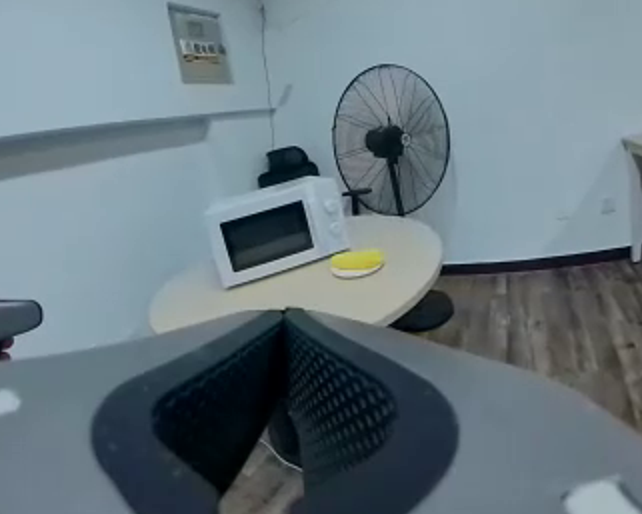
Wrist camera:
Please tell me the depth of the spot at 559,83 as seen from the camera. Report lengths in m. About 1.32 meters.
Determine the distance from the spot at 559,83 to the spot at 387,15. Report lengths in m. About 1.16 meters.
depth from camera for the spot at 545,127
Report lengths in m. About 1.48 meters.
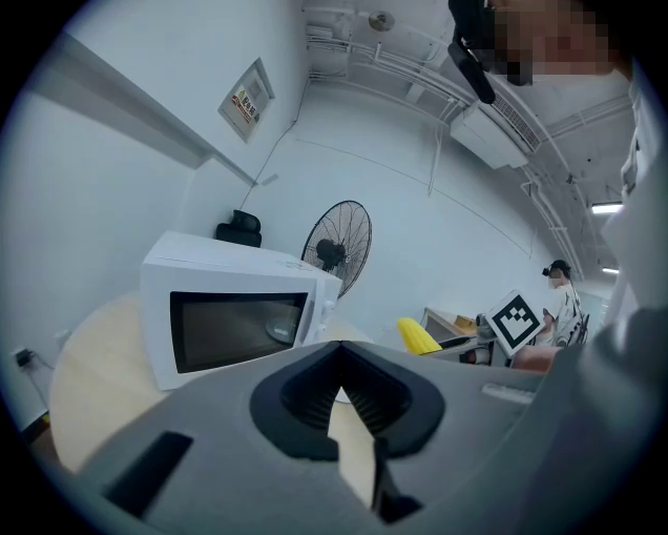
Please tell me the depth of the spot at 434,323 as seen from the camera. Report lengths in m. About 1.77 meters.
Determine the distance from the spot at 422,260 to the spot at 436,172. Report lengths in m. About 1.10 meters.
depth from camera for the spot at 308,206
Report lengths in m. About 1.59 meters.
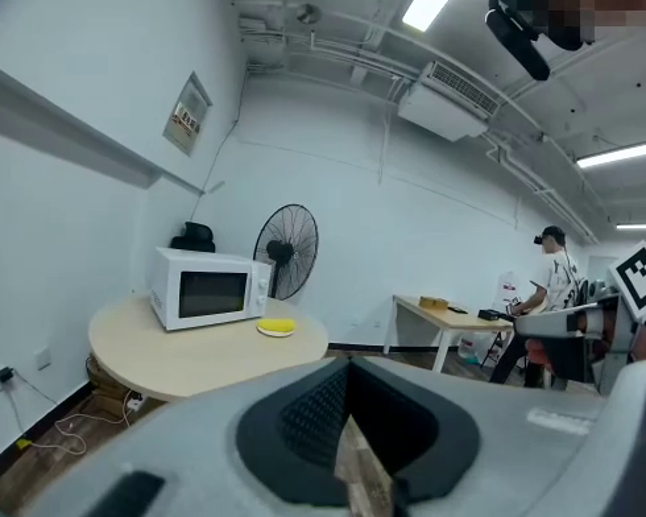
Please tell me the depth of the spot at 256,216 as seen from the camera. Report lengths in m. About 2.07 meters.
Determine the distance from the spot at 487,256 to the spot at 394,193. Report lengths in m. About 1.79 meters.
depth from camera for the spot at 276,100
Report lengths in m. About 1.99 meters.
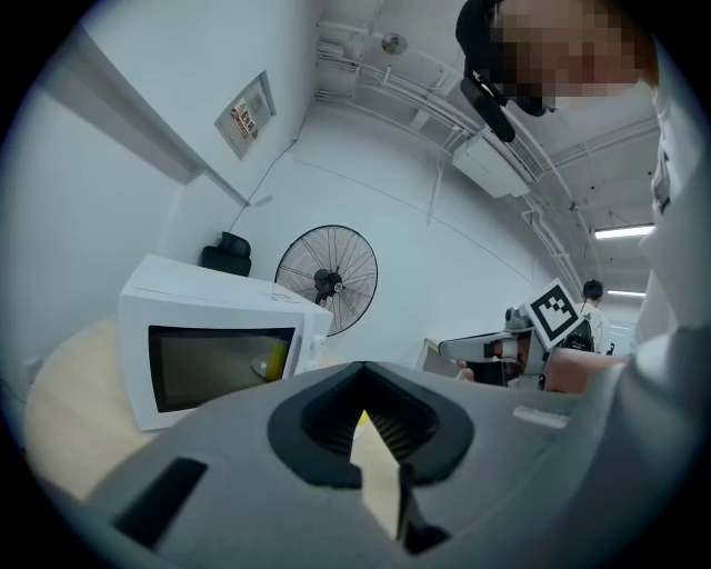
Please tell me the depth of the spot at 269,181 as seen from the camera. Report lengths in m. About 1.42 meters.
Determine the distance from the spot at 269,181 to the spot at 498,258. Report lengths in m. About 3.15 meters.
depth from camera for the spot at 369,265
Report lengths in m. About 1.20 meters.
